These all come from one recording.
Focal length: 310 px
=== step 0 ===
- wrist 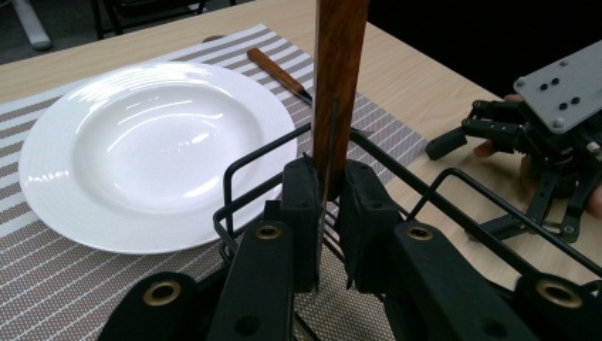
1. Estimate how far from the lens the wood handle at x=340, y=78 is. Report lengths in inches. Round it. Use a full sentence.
The range from the camera to the wood handle at x=340, y=78 is 3 inches.
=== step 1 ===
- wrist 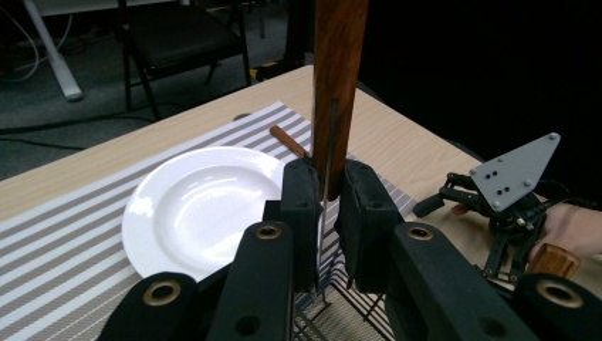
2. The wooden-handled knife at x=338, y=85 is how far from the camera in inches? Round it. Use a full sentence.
The estimated depth of the wooden-handled knife at x=338, y=85 from the camera is 3 inches.
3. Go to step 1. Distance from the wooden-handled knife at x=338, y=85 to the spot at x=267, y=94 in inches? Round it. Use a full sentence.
The distance of the spot at x=267, y=94 from the wooden-handled knife at x=338, y=85 is about 20 inches.
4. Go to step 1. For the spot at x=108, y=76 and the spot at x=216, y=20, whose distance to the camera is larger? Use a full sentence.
Depth comparison of the spot at x=108, y=76 and the spot at x=216, y=20: the farther is the spot at x=108, y=76.
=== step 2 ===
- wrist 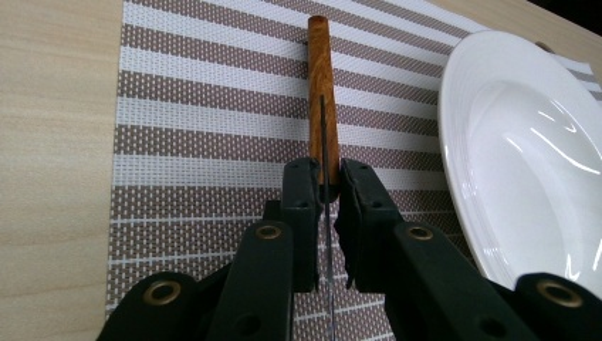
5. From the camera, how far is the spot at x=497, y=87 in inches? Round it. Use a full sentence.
Along the camera's viewing axis, the spot at x=497, y=87 is 7 inches out.
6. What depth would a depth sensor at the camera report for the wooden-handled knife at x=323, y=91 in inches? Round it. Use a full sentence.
The camera is separated from the wooden-handled knife at x=323, y=91 by 5 inches.
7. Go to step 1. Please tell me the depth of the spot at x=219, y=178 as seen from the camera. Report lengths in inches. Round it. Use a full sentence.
Measured from the camera, the spot at x=219, y=178 is 16 inches away.
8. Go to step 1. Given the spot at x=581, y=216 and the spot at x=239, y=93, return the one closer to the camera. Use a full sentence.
Comparing the spot at x=581, y=216 and the spot at x=239, y=93, the smaller distance from the camera belongs to the spot at x=581, y=216.
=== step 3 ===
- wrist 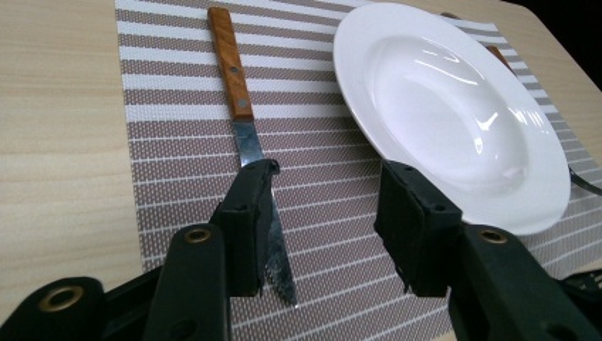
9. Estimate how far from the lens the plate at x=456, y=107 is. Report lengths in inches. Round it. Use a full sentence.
The distance from the camera to the plate at x=456, y=107 comes out to 11 inches.
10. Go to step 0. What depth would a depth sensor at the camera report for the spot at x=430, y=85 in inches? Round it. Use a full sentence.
The distance from the camera to the spot at x=430, y=85 comes out to 16 inches.
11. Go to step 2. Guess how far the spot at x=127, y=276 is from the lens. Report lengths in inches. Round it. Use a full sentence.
The camera sees the spot at x=127, y=276 at a depth of 4 inches.
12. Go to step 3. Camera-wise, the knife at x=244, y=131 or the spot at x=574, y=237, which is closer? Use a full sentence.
Of the knife at x=244, y=131 and the spot at x=574, y=237, nearest the camera position is the knife at x=244, y=131.
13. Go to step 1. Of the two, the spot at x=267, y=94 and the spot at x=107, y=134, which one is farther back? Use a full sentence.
Between the spot at x=267, y=94 and the spot at x=107, y=134, the greater distance from the camera belongs to the spot at x=107, y=134.
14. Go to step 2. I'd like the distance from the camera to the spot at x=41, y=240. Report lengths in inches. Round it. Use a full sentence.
Measured from the camera, the spot at x=41, y=240 is 4 inches away.
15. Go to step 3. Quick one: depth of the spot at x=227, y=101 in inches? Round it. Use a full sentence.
The spot at x=227, y=101 is at a depth of 8 inches.
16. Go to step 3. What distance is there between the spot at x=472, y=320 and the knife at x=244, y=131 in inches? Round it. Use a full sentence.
The real-world distance between the spot at x=472, y=320 and the knife at x=244, y=131 is approximately 6 inches.
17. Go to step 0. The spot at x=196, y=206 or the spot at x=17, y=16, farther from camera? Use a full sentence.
When the spot at x=196, y=206 and the spot at x=17, y=16 are compared by camera distance, the farther is the spot at x=17, y=16.
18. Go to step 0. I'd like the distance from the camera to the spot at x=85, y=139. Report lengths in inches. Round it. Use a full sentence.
The spot at x=85, y=139 lies at roughly 10 inches from the camera.
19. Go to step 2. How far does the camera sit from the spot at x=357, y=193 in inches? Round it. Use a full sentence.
The distance from the camera to the spot at x=357, y=193 is 3 inches.
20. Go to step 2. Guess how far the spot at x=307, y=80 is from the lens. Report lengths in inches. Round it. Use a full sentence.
The distance from the camera to the spot at x=307, y=80 comes out to 6 inches.
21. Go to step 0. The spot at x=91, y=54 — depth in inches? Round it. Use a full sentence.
Relative to the camera, the spot at x=91, y=54 sits at a depth of 14 inches.
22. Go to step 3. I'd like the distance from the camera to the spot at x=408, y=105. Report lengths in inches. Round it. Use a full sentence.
The z-distance from the camera to the spot at x=408, y=105 is 10 inches.
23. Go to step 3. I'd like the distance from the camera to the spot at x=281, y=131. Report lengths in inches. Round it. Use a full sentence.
The spot at x=281, y=131 sits 8 inches from the camera.
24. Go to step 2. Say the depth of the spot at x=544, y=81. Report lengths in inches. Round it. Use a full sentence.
The scene depth at the spot at x=544, y=81 is 8 inches.
